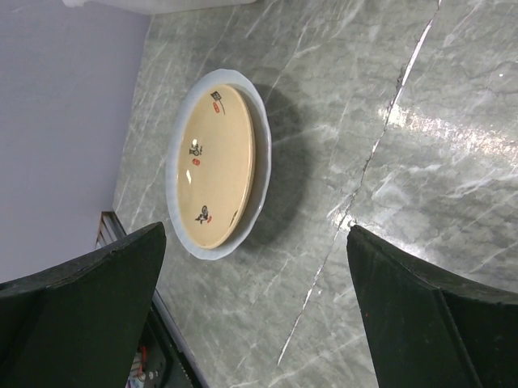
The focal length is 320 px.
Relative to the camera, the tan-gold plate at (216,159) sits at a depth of 32 centimetres.
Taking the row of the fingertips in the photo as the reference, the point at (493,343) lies below it.
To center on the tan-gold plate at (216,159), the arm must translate left.
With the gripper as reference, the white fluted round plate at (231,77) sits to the left.
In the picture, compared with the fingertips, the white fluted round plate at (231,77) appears higher.
